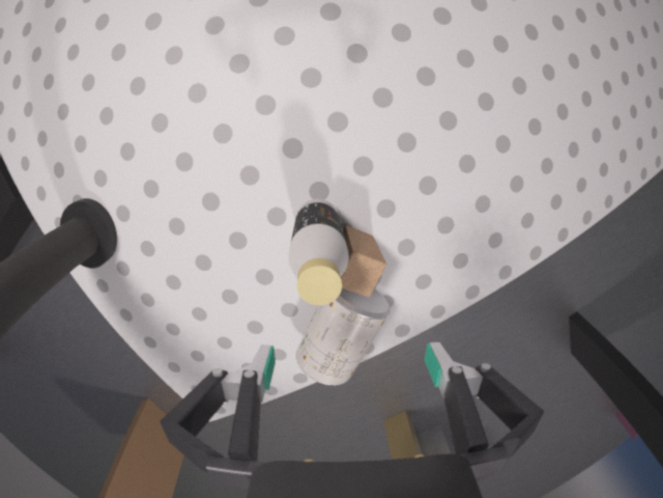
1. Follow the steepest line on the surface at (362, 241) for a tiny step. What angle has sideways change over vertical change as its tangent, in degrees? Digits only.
0
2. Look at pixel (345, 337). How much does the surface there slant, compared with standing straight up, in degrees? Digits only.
80
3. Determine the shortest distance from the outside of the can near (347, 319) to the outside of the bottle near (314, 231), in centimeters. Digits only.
4
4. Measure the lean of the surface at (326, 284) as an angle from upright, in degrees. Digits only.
90
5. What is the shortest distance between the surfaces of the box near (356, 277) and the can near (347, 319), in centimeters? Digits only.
2
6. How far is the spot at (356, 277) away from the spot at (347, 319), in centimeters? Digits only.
5
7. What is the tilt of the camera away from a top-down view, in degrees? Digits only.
23
